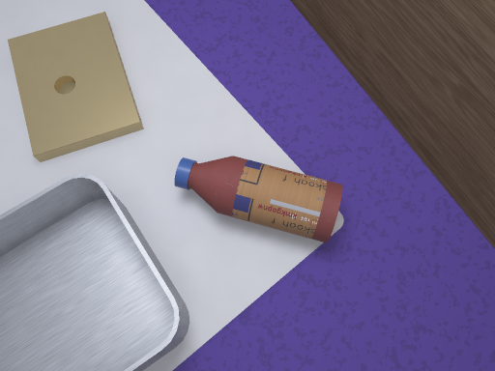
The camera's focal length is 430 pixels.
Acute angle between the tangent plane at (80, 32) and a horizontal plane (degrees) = 0
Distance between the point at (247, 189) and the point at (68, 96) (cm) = 23.4
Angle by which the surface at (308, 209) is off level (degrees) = 22
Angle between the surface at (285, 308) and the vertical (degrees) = 90
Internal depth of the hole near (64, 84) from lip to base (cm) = 1.2
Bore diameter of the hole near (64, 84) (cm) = 2.3
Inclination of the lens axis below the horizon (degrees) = 71
